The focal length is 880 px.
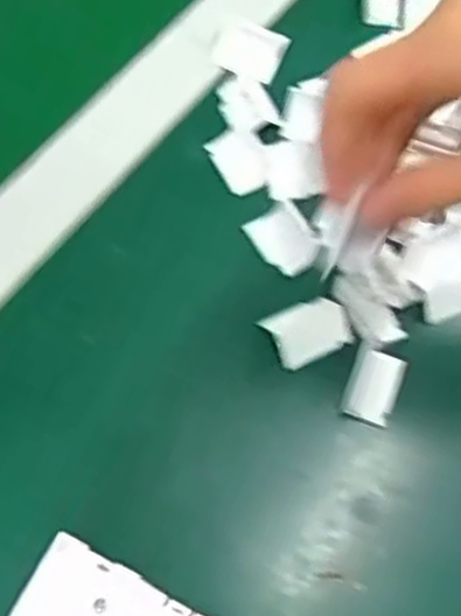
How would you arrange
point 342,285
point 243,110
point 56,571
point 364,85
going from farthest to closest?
point 243,110
point 342,285
point 56,571
point 364,85

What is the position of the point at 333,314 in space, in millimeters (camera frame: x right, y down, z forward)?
(46, 2, 403)

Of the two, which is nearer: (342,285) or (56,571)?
(56,571)

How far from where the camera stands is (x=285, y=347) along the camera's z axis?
39.6cm

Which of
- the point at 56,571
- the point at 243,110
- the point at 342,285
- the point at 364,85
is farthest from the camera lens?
the point at 243,110

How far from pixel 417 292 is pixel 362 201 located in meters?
0.10

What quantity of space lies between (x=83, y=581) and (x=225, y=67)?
26.7 centimetres

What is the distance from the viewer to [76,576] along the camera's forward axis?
331mm

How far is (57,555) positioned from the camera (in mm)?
329

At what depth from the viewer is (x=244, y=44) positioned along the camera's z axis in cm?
46.6

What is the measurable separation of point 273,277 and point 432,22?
160 mm

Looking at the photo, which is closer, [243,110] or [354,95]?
[354,95]

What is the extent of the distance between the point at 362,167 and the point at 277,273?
10.5cm

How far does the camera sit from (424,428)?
1.429 ft

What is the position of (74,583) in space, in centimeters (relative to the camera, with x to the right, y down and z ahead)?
(-5.8, 10.0, 33.0)

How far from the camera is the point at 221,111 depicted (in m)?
0.45

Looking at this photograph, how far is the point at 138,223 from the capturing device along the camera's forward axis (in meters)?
0.41

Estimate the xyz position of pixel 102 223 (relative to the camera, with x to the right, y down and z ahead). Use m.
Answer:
(-0.060, -0.040, 0.409)

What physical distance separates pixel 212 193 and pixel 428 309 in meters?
0.12

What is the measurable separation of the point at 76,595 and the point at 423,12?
35.0 cm

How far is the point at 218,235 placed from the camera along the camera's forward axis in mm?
420

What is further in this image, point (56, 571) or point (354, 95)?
point (56, 571)

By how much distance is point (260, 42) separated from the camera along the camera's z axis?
47.1 centimetres
